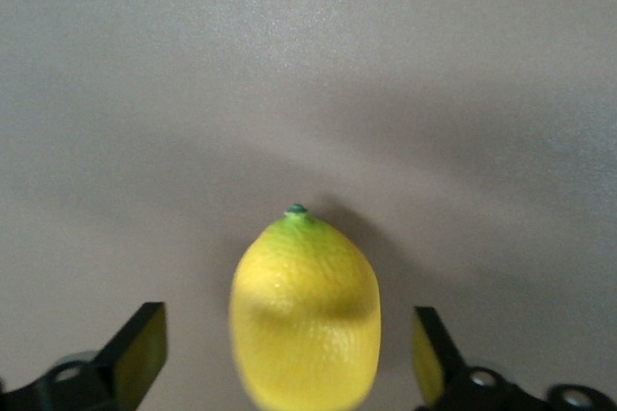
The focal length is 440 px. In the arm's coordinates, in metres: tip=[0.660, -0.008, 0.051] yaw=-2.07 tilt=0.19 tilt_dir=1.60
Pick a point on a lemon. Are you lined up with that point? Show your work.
Lemon: at (305, 317)
Where the gripper would land: (290, 329)
Offset right in the picture ≈ 0.009 m
Offset up in the picture ≈ 0.013 m
Picture right, in the arm's axes = (cos(yaw), sin(yaw)) = (cos(-2.07), sin(-2.07)) = (-0.479, -0.878)
Picture up, in the arm's axes = (-sin(yaw), cos(yaw)) = (0.878, -0.479)
Move = offset right × picture right + offset up × picture up = 0.009 × (-0.479, -0.878) + 0.013 × (0.878, -0.479) = (0.007, -0.014) m
New position = tip + move = (0.660, -0.008) + (0.007, -0.014) = (0.667, -0.022) m
Length of the move = √(0.007² + (-0.014)²) = 0.016 m
Lined up (within 0.02 m)? 0.016 < 0.02, so yes
